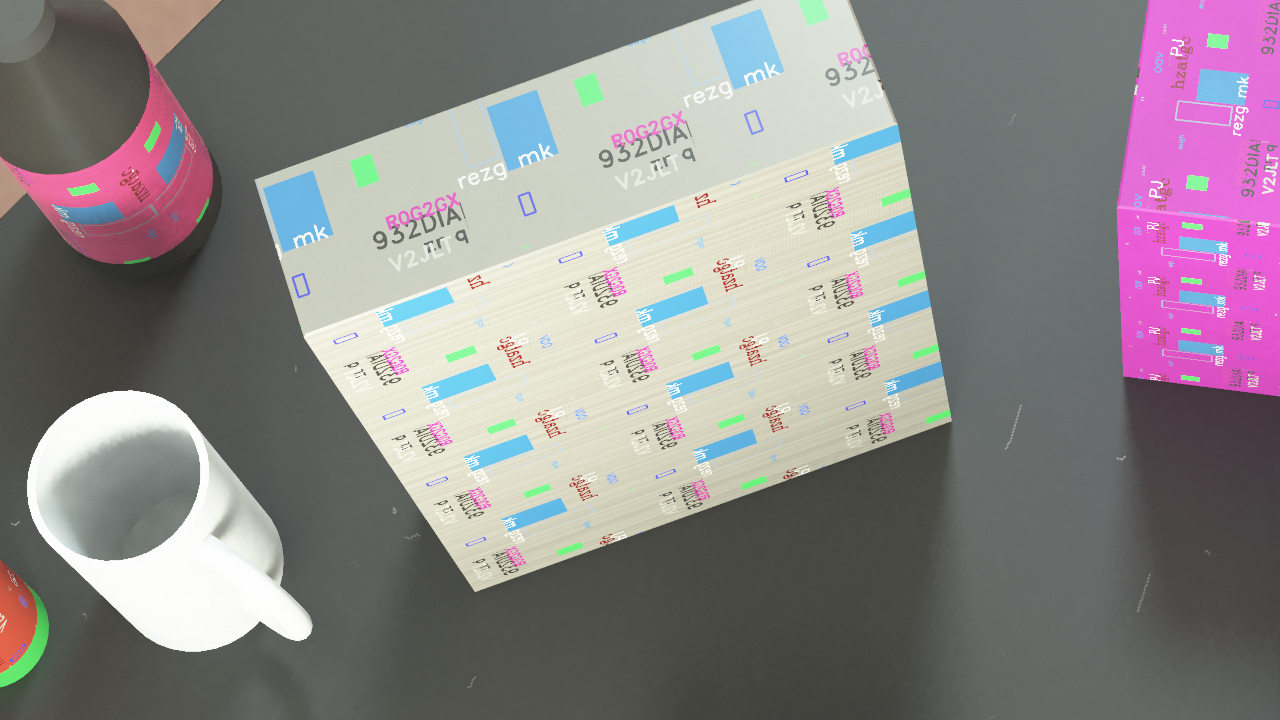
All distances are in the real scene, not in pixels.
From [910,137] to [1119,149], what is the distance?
79mm

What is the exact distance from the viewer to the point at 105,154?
1.29m

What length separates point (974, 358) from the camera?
1330 millimetres

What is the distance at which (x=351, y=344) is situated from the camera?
108.1cm

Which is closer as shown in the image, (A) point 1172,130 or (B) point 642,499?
(A) point 1172,130

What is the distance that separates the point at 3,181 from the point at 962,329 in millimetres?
799

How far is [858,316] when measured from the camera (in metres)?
1.19

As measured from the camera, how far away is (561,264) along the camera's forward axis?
42.37 inches

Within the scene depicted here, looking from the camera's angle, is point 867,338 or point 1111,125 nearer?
point 867,338

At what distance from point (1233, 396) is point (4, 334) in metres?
0.47

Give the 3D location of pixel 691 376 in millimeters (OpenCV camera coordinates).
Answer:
(17, 6, 1196)

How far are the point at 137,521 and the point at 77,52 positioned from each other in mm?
193

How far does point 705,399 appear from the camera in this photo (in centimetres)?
122.0

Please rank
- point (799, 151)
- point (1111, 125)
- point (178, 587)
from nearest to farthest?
point (799, 151), point (178, 587), point (1111, 125)

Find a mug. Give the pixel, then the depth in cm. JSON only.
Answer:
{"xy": [136, 501], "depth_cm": 133.9}

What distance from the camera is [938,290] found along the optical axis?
134.1 cm

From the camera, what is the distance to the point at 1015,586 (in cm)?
129.9

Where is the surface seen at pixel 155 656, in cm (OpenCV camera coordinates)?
(-18.1, 11.1, 133.6)
